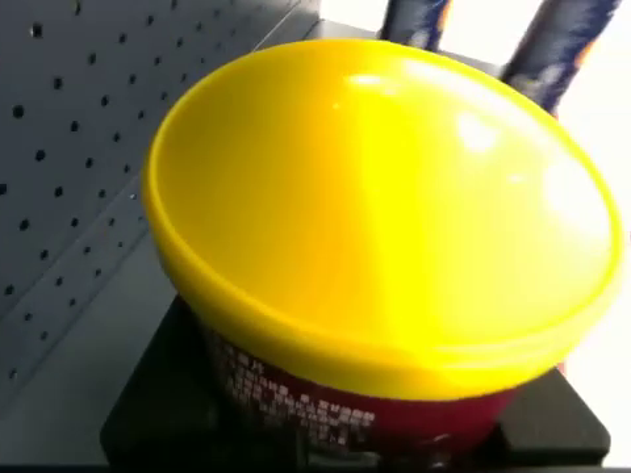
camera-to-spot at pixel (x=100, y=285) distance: 29 centimetres.
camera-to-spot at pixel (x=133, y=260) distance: 31 centimetres.
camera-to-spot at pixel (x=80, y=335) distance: 27 centimetres.
